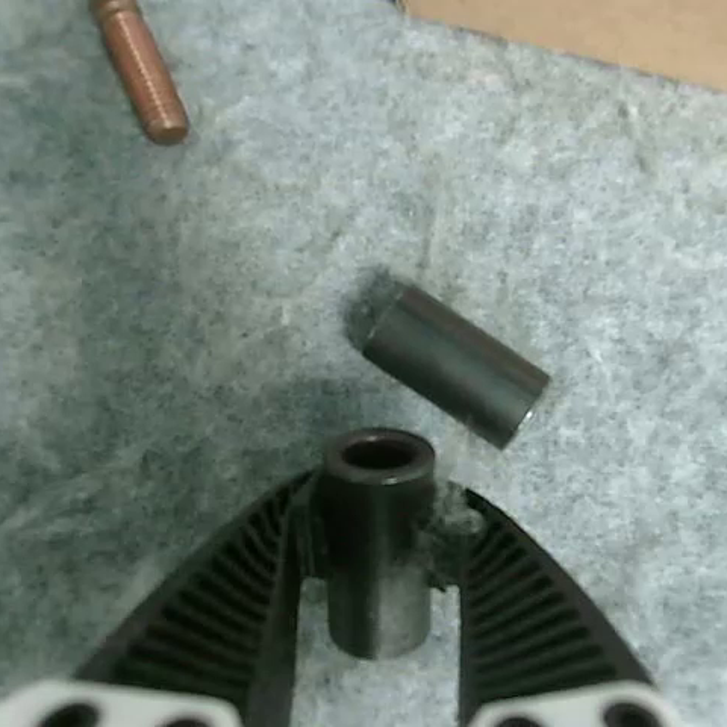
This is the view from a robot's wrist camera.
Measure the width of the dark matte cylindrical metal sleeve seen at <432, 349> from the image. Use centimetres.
The real-world width of the dark matte cylindrical metal sleeve seen at <432, 349> is close to 1.6 centimetres.
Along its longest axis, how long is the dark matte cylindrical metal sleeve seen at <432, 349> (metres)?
Taking its longest dimension, the dark matte cylindrical metal sleeve seen at <432, 349> measures about 0.032 metres.
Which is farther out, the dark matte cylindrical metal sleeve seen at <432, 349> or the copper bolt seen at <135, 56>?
Of the dark matte cylindrical metal sleeve seen at <432, 349> and the copper bolt seen at <135, 56>, the one farther from the camera is the copper bolt.
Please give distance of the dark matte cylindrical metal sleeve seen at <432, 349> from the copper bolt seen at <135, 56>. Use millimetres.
Measured in 3D, the distance from the dark matte cylindrical metal sleeve seen at <432, 349> to the copper bolt seen at <135, 56> is 91 millimetres.
